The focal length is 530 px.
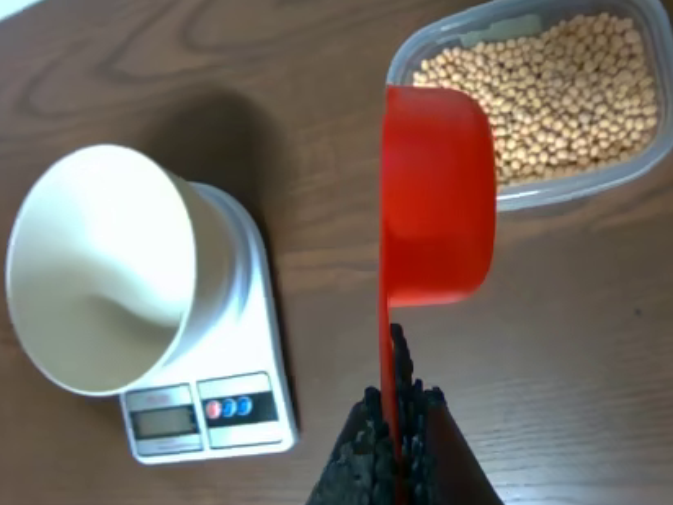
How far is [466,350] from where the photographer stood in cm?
36.5

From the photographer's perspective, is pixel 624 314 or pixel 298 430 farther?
pixel 298 430

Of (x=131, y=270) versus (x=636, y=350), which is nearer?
(x=636, y=350)

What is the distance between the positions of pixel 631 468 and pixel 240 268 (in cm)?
29.6

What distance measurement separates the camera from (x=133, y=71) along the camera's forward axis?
1.658 ft

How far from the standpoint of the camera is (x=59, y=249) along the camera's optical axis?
0.424 metres

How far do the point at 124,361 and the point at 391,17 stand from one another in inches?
12.84

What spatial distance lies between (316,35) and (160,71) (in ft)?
0.512

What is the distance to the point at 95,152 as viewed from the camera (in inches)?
14.84

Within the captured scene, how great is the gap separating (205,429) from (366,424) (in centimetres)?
38.3

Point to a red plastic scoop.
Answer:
(438, 195)

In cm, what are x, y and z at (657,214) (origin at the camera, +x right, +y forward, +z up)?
(20.5, 32.0, 2.4)

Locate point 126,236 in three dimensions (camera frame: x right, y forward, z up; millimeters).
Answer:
(-167, 440, 13)

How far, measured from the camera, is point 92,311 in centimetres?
43.4

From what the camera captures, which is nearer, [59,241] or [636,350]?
[636,350]

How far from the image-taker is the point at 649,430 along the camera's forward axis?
1.031 ft

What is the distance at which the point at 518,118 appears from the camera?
0.306 metres

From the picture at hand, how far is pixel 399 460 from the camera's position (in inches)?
2.80
